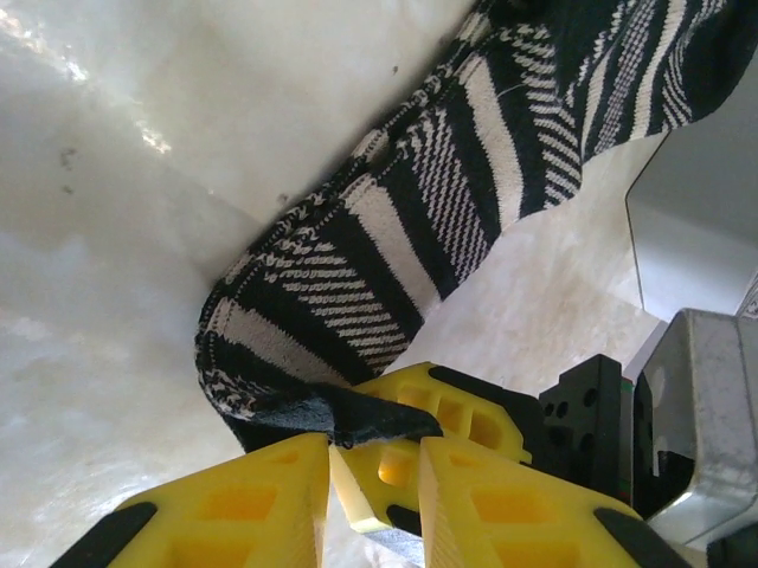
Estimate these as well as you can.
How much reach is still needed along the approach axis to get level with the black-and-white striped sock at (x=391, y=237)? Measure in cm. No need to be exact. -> 6 cm.
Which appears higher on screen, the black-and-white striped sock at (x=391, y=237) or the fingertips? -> The black-and-white striped sock at (x=391, y=237).
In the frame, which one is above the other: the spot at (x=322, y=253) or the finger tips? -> The spot at (x=322, y=253).
